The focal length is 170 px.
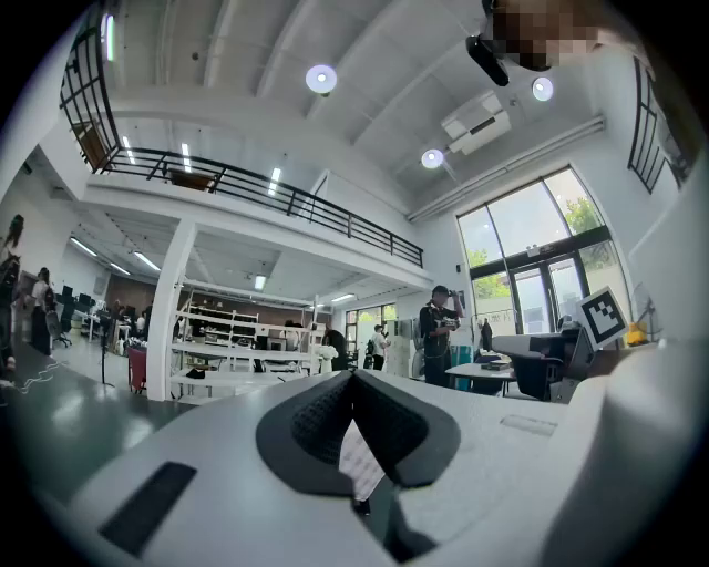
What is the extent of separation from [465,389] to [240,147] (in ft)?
22.601

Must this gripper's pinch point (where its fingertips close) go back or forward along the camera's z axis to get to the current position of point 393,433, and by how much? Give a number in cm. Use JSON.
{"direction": "back", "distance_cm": 4.6}

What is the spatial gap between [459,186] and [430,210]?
1.083 metres

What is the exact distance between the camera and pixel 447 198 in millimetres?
3992

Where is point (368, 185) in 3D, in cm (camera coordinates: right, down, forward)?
(44.9, -274.9, 421.2)

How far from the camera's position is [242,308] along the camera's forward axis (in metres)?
5.418

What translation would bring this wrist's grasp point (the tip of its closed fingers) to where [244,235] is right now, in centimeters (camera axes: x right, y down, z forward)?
(-155.6, -76.8, 200.6)

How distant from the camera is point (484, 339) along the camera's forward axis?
286.6 cm

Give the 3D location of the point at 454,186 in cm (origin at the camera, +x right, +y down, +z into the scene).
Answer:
(299.7, -287.7, 403.0)

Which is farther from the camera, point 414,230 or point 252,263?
point 414,230

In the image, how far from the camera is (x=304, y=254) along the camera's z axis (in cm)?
267.8

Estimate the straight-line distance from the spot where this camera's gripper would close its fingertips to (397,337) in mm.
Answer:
4693

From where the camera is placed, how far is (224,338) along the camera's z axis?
16.578 ft

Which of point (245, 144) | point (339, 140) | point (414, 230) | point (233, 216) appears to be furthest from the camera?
point (414, 230)

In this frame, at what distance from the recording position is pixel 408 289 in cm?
476.8

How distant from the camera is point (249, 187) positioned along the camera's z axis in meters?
2.499

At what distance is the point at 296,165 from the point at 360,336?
5.728 metres

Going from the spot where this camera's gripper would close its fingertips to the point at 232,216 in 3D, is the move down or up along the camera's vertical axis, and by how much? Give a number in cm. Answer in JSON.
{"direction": "up", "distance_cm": 104.5}

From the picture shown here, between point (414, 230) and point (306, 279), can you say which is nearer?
point (306, 279)

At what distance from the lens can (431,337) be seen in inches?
69.68

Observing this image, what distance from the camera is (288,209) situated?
2716mm

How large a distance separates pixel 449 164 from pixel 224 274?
667.7 centimetres

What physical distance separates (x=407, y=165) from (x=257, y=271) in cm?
509.3

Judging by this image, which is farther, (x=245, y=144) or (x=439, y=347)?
(x=245, y=144)

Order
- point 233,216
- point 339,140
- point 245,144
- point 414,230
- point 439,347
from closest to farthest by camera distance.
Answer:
point 439,347 → point 233,216 → point 245,144 → point 339,140 → point 414,230

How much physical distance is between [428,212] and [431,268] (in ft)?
5.704

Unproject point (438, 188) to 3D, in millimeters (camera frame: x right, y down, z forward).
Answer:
(2693, -3015, 4486)
